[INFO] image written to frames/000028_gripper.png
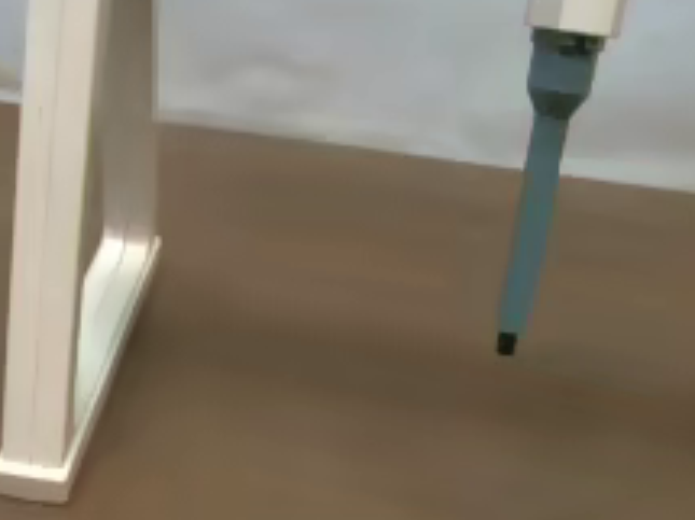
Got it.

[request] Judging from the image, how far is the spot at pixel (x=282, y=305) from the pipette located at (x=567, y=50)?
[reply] Roughly 218 mm
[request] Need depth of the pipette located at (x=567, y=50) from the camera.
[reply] Roughly 285 mm
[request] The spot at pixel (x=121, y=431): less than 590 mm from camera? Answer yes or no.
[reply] Yes
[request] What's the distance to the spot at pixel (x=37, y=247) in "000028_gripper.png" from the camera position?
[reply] Roughly 323 mm
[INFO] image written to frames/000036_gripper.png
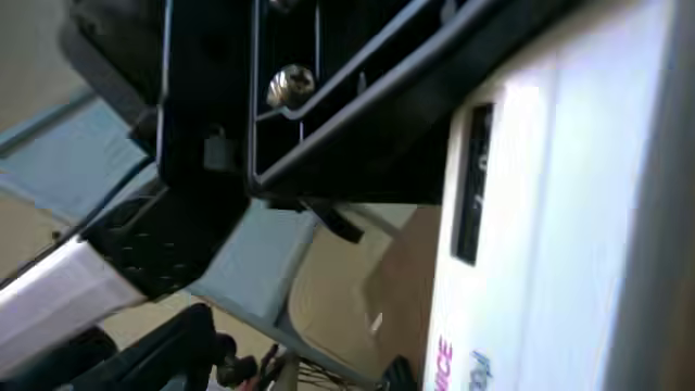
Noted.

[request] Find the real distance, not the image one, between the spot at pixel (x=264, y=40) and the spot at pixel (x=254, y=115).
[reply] Roughly 21 mm
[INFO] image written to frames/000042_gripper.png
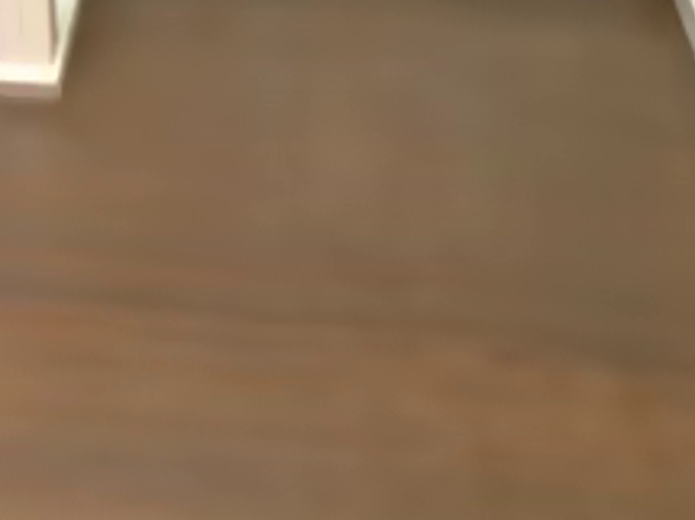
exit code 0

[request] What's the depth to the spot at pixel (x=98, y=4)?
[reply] Roughly 442 mm
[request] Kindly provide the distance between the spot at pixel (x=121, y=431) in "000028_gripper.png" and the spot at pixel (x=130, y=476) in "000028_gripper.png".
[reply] Roughly 25 mm
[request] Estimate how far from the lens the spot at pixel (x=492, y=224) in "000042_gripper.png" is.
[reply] Roughly 386 mm
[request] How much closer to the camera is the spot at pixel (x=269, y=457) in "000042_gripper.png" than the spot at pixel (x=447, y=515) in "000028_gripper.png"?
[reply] 62 mm
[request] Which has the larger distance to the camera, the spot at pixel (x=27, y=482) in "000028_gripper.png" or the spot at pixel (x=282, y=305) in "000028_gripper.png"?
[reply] The spot at pixel (x=282, y=305) in "000028_gripper.png"
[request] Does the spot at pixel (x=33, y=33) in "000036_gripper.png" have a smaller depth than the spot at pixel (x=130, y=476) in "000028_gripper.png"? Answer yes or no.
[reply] No
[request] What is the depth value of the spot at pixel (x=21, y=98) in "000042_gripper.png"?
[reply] Roughly 396 mm
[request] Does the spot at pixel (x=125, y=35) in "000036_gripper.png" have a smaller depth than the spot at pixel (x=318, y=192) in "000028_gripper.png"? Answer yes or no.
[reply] Yes
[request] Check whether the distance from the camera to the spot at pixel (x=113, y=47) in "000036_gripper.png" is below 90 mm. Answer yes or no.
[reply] No
